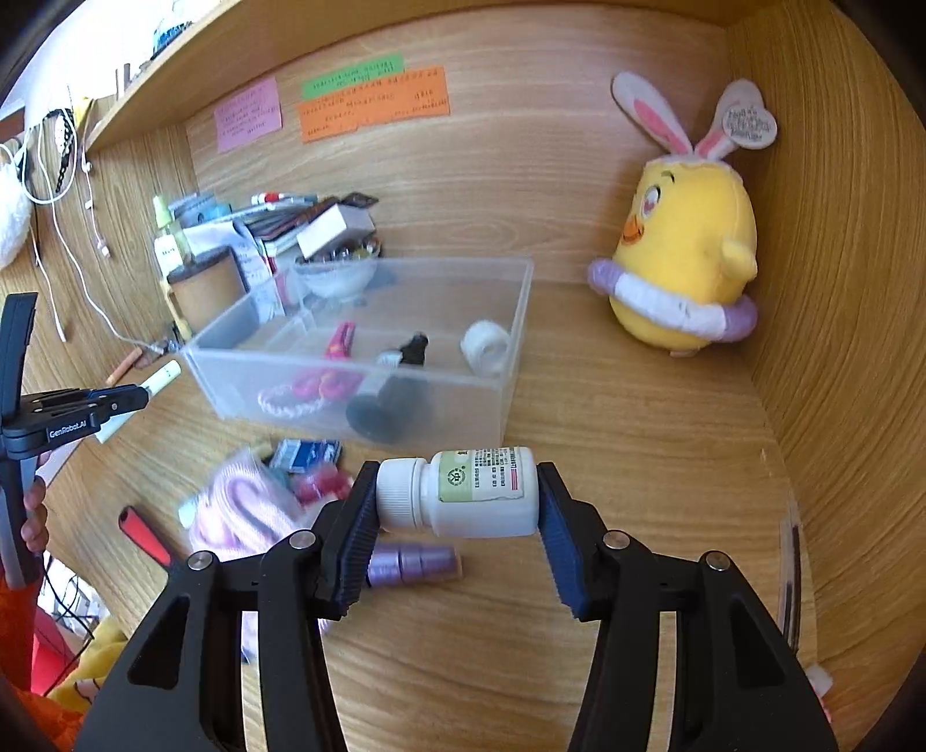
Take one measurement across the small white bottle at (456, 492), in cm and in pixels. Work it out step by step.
Physical size ≈ 2.6 cm
Edges: (455, 450), (459, 537)
Size in pixels = √((459 − 455)² + (537 − 450)²) = 87 px
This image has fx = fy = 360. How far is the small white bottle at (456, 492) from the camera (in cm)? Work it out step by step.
Depth = focal length × physical size ÷ size in pixels = 360 × 2.6 ÷ 87 = 10.8 cm
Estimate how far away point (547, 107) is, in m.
0.284
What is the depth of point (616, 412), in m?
0.240
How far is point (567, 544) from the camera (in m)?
0.077
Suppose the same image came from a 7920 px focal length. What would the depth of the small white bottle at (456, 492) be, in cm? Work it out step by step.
Depth = focal length × physical size ÷ size in pixels = 7920 × 2.6 ÷ 87 = 236.7 cm
